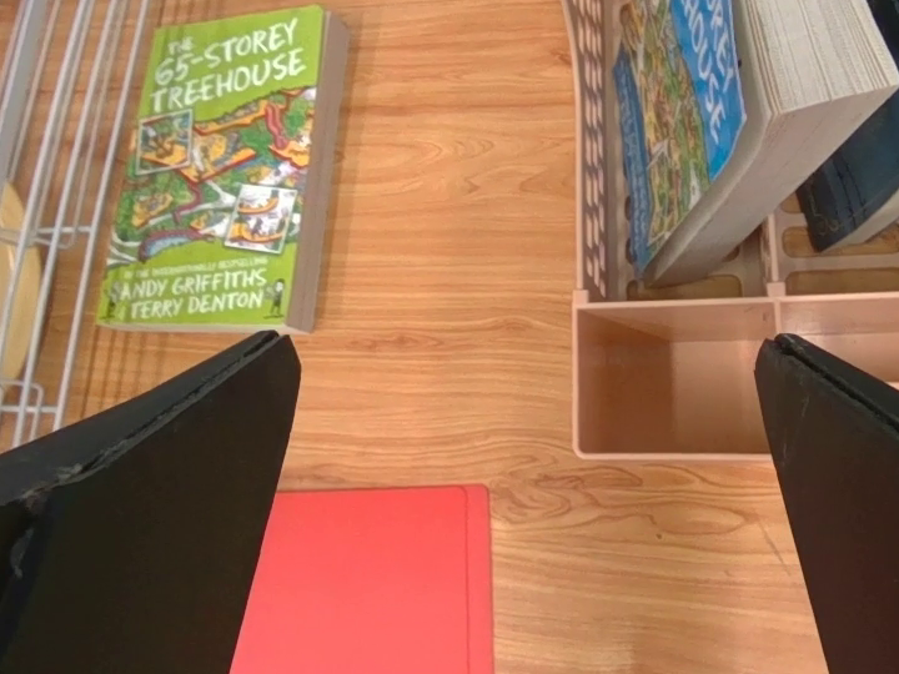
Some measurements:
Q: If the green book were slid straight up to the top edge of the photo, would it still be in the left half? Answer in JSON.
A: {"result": "yes"}
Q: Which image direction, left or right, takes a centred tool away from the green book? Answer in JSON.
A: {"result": "right"}
